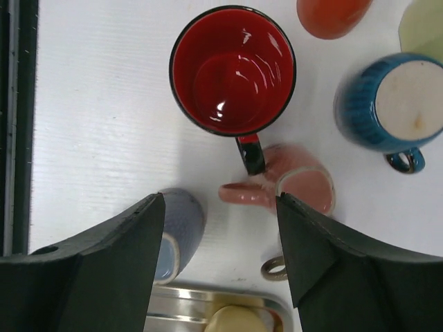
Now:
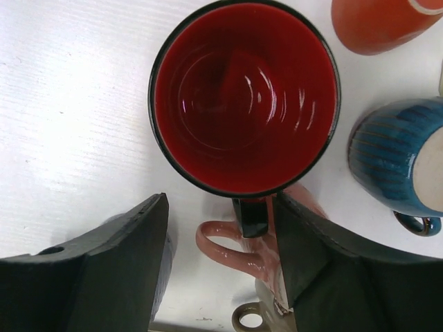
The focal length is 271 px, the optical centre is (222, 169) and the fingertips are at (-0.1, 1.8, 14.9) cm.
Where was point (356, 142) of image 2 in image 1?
[337, 104]
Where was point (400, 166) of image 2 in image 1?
[366, 109]
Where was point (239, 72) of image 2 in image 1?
[234, 67]
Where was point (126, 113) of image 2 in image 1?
[159, 111]
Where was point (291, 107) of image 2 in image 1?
[275, 82]
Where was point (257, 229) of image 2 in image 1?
[257, 165]
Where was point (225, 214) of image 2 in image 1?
[242, 178]
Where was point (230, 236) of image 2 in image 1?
[248, 190]
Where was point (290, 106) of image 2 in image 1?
[274, 82]
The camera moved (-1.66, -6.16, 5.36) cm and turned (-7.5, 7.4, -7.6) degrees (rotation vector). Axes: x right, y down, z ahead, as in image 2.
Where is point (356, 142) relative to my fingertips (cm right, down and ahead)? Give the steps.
Same point in image 1: (337, 104)
Lens distortion: small
Without the rotation = (337, 104) rotated by (7.5, -7.4, 7.6) degrees = (311, 83)
Parallax in y = 83 - 142 = -59 px
Pixels from centre = 83 - 169 = -86 px
Depth = (focal length * move down - pixels from centre * move ahead) / parallax = (271 * (-6.16) - (-86) * 5.36) / (-59) = (-1669.36 - (-460.96)) / (-59) = -1208.4 / (-59) = 20.5 cm
Right of the camera = (x - centre x) * depth / focal length = (356 - 222) * 20.5 / 271 = 10.1 cm
Down from the camera = (y - centre y) * depth / focal length = (142 - 169) * 20.5 / 271 = -2.0 cm
Offset = (right, down, depth) - fingertips = (10.1, -2.0, 20.5) - (-0.1, 1.8, 14.9) = (10.2, -3.8, 5.6) cm
Between the fingers? no
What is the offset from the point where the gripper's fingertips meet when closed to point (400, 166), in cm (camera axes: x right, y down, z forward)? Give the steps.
Same point in image 1: (366, 109)
Lens distortion: small
Without the rotation = (366, 109) rotated by (7.5, -7.4, 7.6) degrees = (336, 92)
Parallax in y = 92 - 166 = -74 px
Pixels from centre = 92 - 169 = -77 px
Depth = (focal length * move down - pixels from centre * move ahead) / parallax = (271 * (-6.16) - (-77) * 5.36) / (-74) = (-1669.36 - (-412.72)) / (-74) = -1256.64 / (-74) = 17.0 cm
Right of the camera = (x - centre x) * depth / focal length = (400 - 222) * 17.0 / 271 = 11.2 cm
Down from the camera = (y - centre y) * depth / focal length = (166 - 169) * 17.0 / 271 = -0.2 cm
Offset = (right, down, depth) - fingertips = (11.2, -0.2, 17.0) - (-0.1, 1.8, 14.9) = (11.3, -2.0, 2.1) cm
Between the fingers? no
